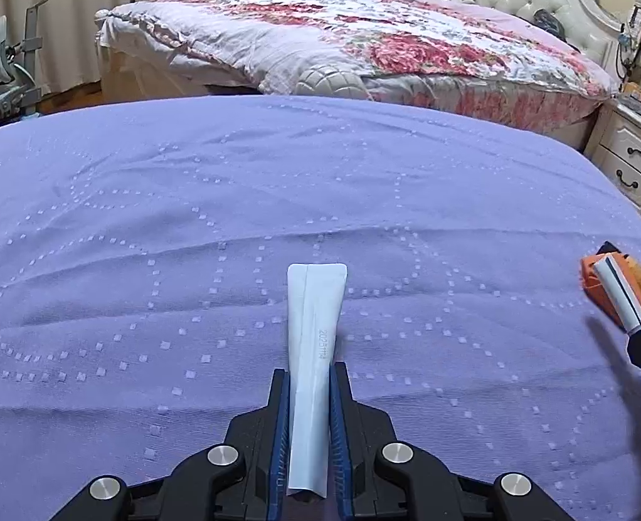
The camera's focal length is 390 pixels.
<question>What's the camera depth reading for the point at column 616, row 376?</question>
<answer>6.2 inches.</answer>
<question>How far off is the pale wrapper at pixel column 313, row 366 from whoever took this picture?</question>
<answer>4.7 inches.</answer>
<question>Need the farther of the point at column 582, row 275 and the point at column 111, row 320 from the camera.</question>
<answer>The point at column 582, row 275.</answer>
